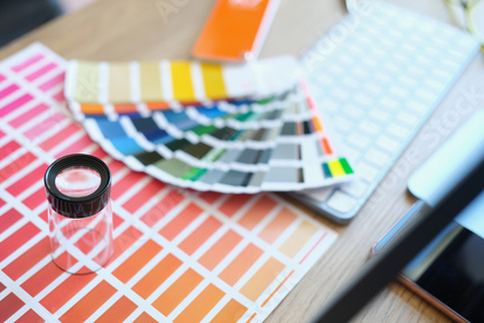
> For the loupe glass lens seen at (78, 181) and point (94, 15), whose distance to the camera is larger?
Point (94, 15).
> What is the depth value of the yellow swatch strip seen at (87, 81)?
59.4 cm.
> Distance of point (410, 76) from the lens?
61.7 cm.
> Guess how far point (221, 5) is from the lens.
66.1 cm.
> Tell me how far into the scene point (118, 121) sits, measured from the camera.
57.1 cm.
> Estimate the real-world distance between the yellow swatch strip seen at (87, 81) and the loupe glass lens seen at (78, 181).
12.4 cm.
